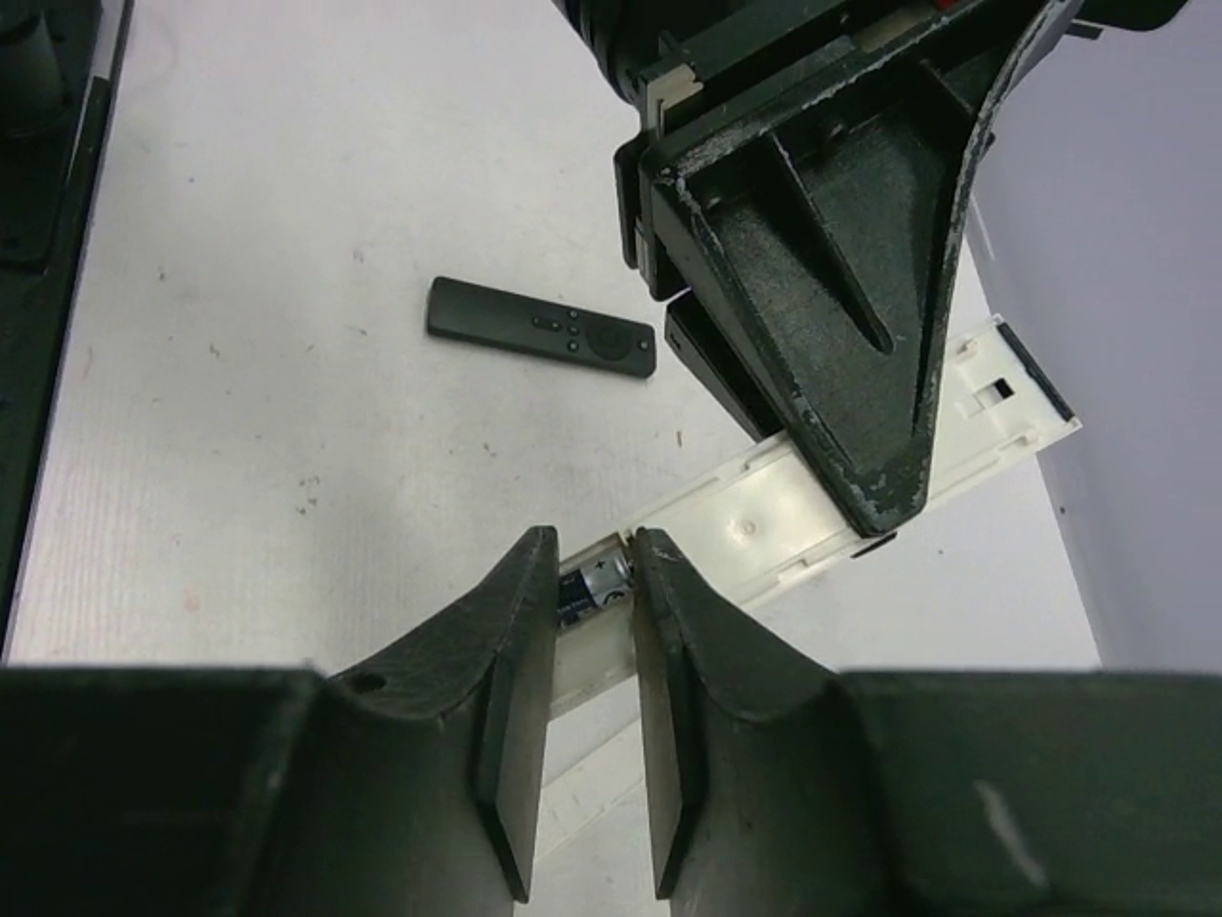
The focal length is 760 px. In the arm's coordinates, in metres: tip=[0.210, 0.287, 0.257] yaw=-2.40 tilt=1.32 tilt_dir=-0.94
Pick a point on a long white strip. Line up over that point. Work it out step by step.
Long white strip: pixel (757, 524)
Going straight down, the gripper lands at: (591, 551)
Error right in the picture: about 0.029 m
Error up in the picture: about 0.005 m
Picture right, in the arm's axes = (cos(yaw), sin(yaw)) = (cos(-2.40), sin(-2.40)) = (-0.737, -0.675)
Picture up, in the arm's axes = (-sin(yaw), cos(yaw)) = (0.675, -0.737)
Move = error right * picture right + error up * picture up = 0.029 * (-0.737, -0.675) + 0.005 * (0.675, -0.737) = (-0.018, -0.023) m
New position = tip + move = (0.210, 0.287) + (-0.018, -0.023) = (0.192, 0.264) m
Length of the move = sqrt((-0.018)^2 + (-0.023)^2) = 0.029 m
Lined up before moving (within 0.02 m)? 0.029 >= 0.02, so no
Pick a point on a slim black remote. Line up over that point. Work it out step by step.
Slim black remote: pixel (472, 314)
Going straight down, the gripper lands at: (591, 551)
Error right in the picture: about 0.020 m (measured parallel to the ground, though from here the point appears left of the landing spot)
Error up in the picture: about 0.223 m
Picture right, in the arm's axes = (cos(yaw), sin(yaw)) = (cos(-2.40), sin(-2.40)) = (-0.737, -0.675)
Picture up, in the arm's axes = (-sin(yaw), cos(yaw)) = (0.675, -0.737)
Move = error right * picture right + error up * picture up = 0.020 * (-0.737, -0.675) + 0.223 * (0.675, -0.737) = (0.136, -0.178) m
New position = tip + move = (0.210, 0.287) + (0.136, -0.178) = (0.346, 0.109) m
Length of the move = sqrt(0.136^2 + (-0.178)^2) = 0.224 m
Lined up before moving (within 0.02 m)? 0.224 >= 0.02, so no
